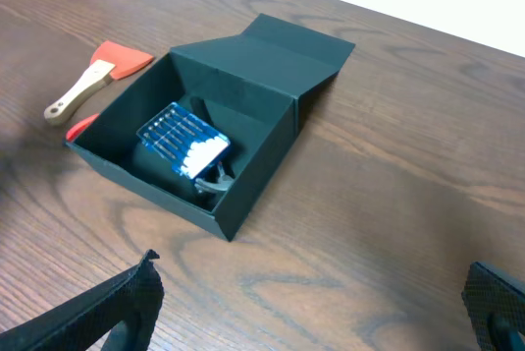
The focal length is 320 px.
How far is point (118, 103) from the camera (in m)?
0.395
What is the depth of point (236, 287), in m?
0.357
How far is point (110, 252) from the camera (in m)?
0.371
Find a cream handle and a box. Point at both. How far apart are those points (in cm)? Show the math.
Cream handle: pixel (95, 79), depth ≈ 49.0 cm
Box: pixel (250, 74), depth ≈ 43.1 cm
Offset across the image ≈ 25.3 cm
Depth offset = 49.0 − 43.1 = 5.9 cm
Total distance = √(offset across the image² + depth offset²) = √(25.3² + 5.9²) = 26.0 cm
